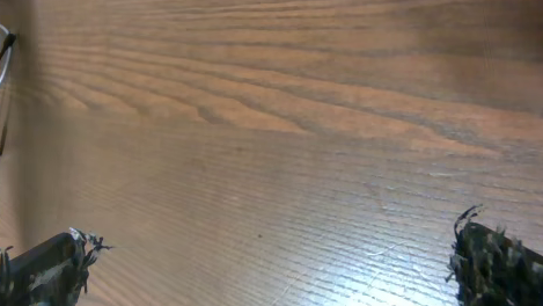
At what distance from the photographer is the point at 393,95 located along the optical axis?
216 millimetres

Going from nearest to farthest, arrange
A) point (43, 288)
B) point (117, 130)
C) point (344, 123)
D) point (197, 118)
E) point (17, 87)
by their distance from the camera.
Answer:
point (43, 288)
point (344, 123)
point (197, 118)
point (117, 130)
point (17, 87)

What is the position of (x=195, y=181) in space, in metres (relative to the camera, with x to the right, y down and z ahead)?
(-0.062, 0.022, 0.302)

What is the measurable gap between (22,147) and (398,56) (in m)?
0.484

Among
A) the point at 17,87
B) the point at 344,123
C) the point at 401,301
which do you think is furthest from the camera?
the point at 17,87

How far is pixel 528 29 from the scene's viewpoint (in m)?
0.181

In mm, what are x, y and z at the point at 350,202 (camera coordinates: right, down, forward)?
(47, 29, 229)

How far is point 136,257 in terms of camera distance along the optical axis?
34.0cm

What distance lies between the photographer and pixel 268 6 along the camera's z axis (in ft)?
0.877

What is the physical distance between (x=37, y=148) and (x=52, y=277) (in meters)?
0.446

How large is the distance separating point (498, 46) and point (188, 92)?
22.1cm

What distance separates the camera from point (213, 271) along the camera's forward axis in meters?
0.288

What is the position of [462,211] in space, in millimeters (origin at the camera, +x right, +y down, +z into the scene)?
(97, 29, 196)

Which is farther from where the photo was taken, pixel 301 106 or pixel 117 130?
pixel 117 130

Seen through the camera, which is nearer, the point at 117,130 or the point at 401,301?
the point at 401,301

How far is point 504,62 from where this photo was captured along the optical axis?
0.187m

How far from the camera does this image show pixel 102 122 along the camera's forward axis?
1.246 feet

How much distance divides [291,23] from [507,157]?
15.3cm

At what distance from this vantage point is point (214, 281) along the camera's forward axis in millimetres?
287

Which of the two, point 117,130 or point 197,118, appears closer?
point 197,118

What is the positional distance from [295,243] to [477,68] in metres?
0.147

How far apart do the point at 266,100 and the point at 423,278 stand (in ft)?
0.479

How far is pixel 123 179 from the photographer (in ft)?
1.165
